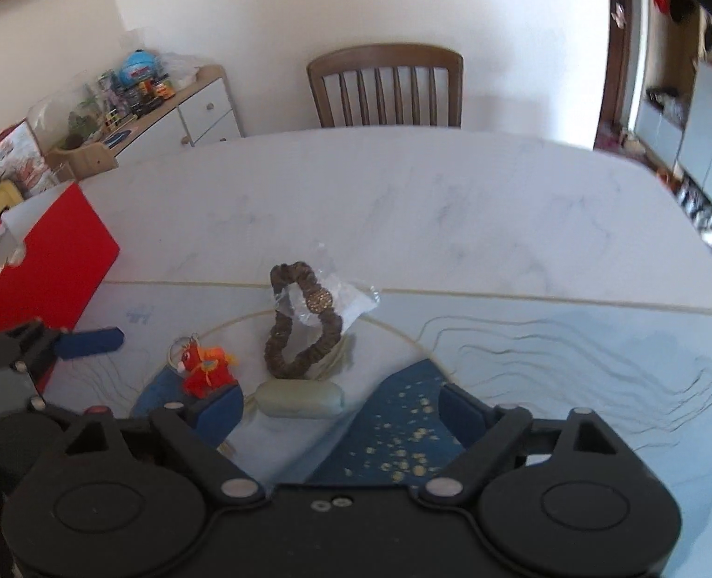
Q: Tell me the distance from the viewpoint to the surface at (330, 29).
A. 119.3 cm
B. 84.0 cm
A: B
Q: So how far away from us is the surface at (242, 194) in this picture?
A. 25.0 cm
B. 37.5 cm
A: B
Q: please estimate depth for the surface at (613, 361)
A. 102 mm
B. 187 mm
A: B
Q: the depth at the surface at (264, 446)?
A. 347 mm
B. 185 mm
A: B
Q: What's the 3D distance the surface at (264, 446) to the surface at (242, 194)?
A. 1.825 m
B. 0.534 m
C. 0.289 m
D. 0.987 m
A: C
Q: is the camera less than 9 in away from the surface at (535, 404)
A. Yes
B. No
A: A
